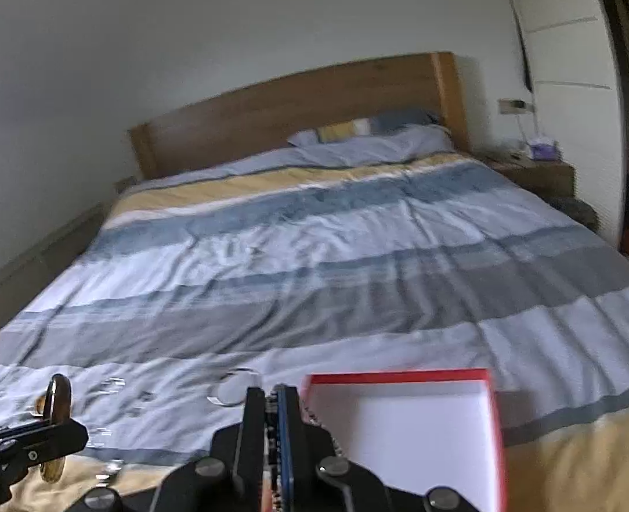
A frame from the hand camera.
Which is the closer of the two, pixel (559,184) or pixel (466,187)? pixel (466,187)
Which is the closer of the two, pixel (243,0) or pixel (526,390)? pixel (526,390)
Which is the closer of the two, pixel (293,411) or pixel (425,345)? pixel (293,411)
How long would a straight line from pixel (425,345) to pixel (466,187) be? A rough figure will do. 73 centimeters
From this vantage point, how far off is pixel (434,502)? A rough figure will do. 6 centimeters
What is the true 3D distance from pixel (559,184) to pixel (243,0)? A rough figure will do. 184 centimeters
